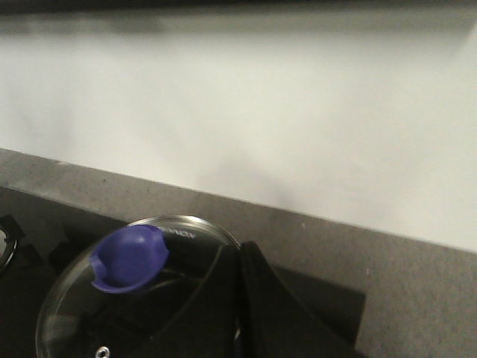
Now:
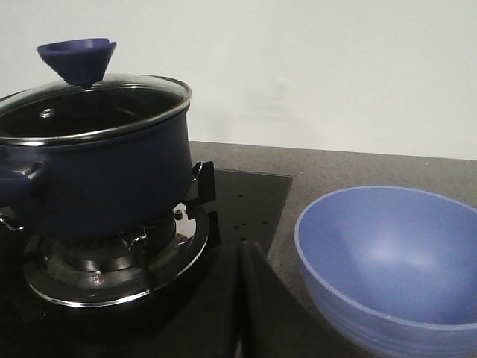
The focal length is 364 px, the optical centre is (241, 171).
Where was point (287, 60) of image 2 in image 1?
[364, 145]
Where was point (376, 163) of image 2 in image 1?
[471, 273]
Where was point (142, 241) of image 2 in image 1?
out of view
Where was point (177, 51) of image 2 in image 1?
[238, 128]
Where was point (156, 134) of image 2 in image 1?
out of view
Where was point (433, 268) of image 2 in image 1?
out of view
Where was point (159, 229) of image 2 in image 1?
out of view
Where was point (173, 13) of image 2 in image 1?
[232, 91]
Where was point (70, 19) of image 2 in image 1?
[128, 92]
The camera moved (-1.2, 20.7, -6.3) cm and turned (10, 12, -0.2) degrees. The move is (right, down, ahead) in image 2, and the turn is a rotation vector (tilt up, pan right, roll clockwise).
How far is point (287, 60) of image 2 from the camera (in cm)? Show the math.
In image 1: (364, 145)
Lens distortion: small
Corrected for the turn = (364, 145) rotated by (-10, -12, 0.2) degrees = (284, 209)
Parallax in y = 209 - 60 = 149 px
Pixels from centre = 209 - 171 = 38 px
Depth = (focal length * move down - pixels from centre * move ahead) / parallax = (364 * 20.7 - 38 * (-6.3)) / 149 = (7534.8 - (-239.4)) / 149 = 7774.2 / 149 = 52.2 cm
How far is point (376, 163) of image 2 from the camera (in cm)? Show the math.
In image 1: (471, 273)
Lens distortion: small
Corrected for the turn = (471, 273) rotated by (-10, -12, 0.2) degrees = (386, 332)
Parallax in y = 332 - 163 = 169 px
Pixels from centre = 332 - 171 = 161 px
Depth = (focal length * move down - pixels from centre * move ahead) / parallax = (364 * 20.7 - 161 * (-6.3)) / 169 = (7534.8 - (-1014.3)) / 169 = 8549.1 / 169 = 50.6 cm
